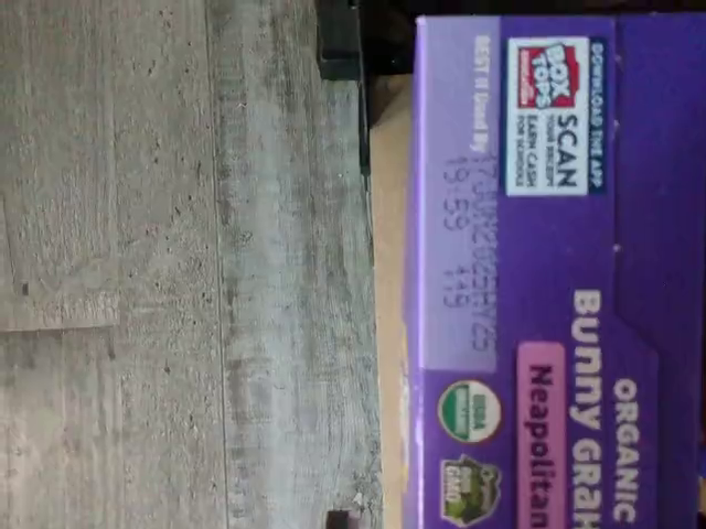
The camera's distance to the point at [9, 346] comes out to 38 cm.
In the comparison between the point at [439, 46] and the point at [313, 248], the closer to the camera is the point at [439, 46].
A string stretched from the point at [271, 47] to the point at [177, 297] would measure 15 cm.
